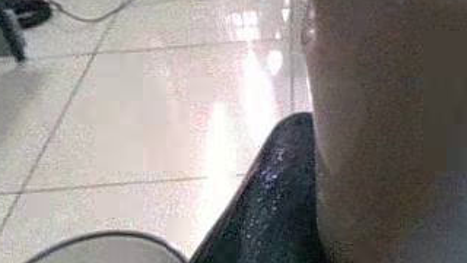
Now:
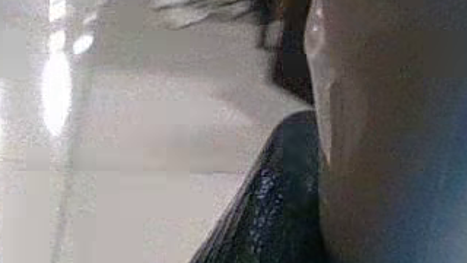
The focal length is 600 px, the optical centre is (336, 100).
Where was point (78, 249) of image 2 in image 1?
hidden
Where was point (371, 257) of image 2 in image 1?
on the gripper
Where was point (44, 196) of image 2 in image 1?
hidden
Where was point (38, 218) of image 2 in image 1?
hidden
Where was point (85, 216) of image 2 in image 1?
hidden
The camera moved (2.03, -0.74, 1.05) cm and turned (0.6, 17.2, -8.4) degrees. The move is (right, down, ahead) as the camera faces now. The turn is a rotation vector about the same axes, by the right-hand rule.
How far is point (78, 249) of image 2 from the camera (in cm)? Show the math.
Match in image 1: hidden, so can't triangulate
Estimated depth ≈ 88.5 cm
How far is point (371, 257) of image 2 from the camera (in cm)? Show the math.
Match in image 1: it moves with the camera, so can't triangulate
Estimated depth ≈ 6.1 cm
